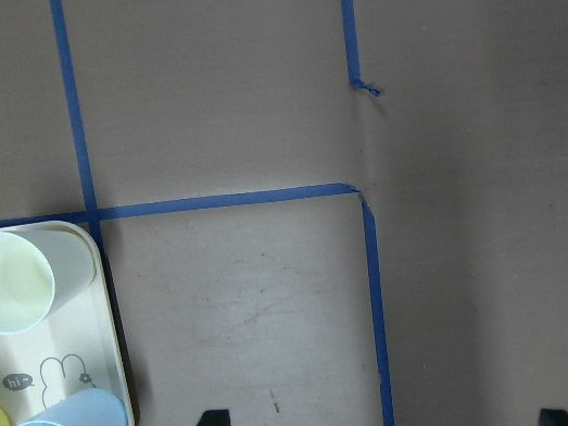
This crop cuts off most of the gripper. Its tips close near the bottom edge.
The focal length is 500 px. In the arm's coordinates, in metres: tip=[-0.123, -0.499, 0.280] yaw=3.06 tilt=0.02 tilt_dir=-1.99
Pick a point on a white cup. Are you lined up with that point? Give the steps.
White cup: at (49, 261)
Going straight down, the gripper lands at: (364, 272)
Offset right in the image ≈ -0.234 m
Offset up in the image ≈ 0.026 m
Image right, in the arm's axes = (cos(yaw), sin(yaw)) = (cos(3.06), sin(3.06)) = (-0.997, 0.082)
Image up, in the arm's axes = (-sin(yaw), cos(yaw)) = (-0.082, -0.997)
Move = offset right * image right + offset up * image up = -0.234 * (-0.997, 0.082) + 0.026 * (-0.082, -0.997) = (0.231, -0.045) m
Goal = tip + move = (-0.123, -0.499) + (0.231, -0.045) = (0.108, -0.544) m
Length of the move = sqrt(0.231^2 + (-0.045)^2) = 0.235 m
Lined up (within 0.02 m)? 0.235 >= 0.02, so no
